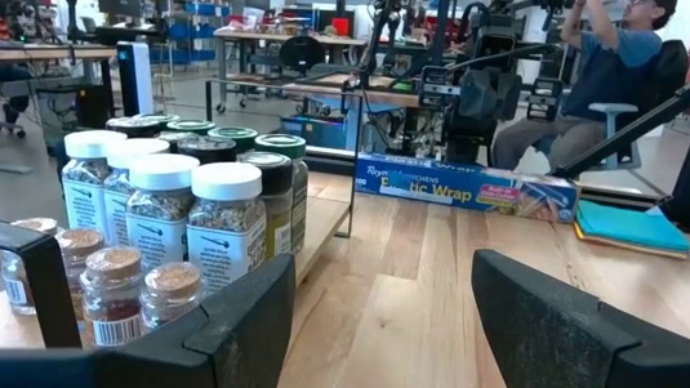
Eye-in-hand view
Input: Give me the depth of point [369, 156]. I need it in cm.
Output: 70.1 centimetres
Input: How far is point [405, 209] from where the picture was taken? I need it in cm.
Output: 64.9 centimetres
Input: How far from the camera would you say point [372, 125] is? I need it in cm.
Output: 254.0 centimetres
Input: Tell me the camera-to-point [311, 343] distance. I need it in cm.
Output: 35.1 centimetres
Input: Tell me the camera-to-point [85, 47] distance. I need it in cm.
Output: 287.5 centimetres
